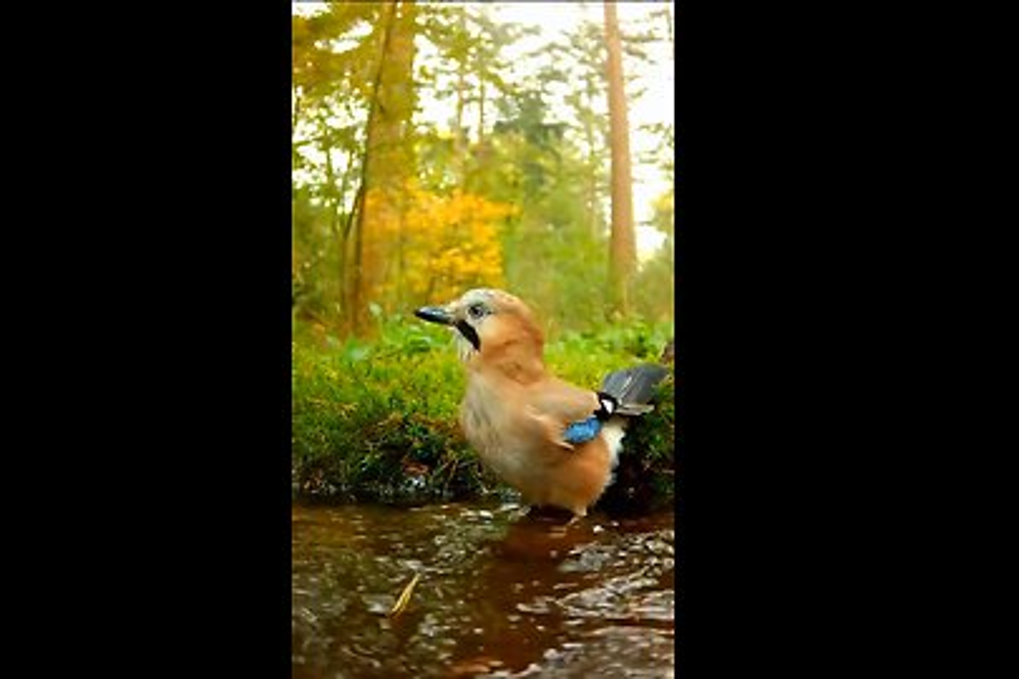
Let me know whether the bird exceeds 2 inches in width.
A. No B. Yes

B

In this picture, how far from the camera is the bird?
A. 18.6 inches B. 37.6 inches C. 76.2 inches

B

